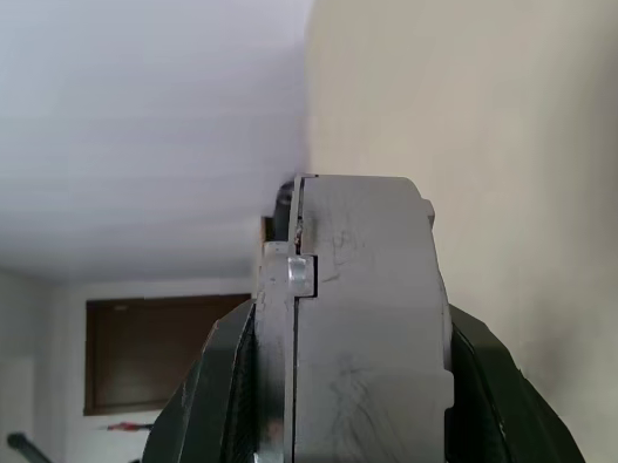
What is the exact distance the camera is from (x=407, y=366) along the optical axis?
0.234ft

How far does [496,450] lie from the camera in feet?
0.207

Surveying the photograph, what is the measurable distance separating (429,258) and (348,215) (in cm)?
1.7

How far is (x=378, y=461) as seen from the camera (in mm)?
68

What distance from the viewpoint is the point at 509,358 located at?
0.075m

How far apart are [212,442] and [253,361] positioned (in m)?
0.019

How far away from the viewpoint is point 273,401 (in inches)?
2.88

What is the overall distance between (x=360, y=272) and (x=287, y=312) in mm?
14

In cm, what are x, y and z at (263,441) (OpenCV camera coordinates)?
(-0.7, 3.4, 7.3)

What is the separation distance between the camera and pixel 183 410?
65 mm

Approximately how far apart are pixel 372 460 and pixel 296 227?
0.040 m

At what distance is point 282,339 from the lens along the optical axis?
0.245ft

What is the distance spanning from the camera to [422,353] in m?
0.072

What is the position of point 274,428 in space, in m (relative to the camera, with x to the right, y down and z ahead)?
(-0.005, 0.031, 0.072)

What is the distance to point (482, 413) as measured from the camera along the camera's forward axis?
6.8 cm

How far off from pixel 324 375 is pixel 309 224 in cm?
2.7

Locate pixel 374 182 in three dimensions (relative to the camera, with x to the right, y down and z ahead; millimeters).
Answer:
(13, -10, 96)

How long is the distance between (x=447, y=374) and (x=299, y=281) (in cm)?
2.7
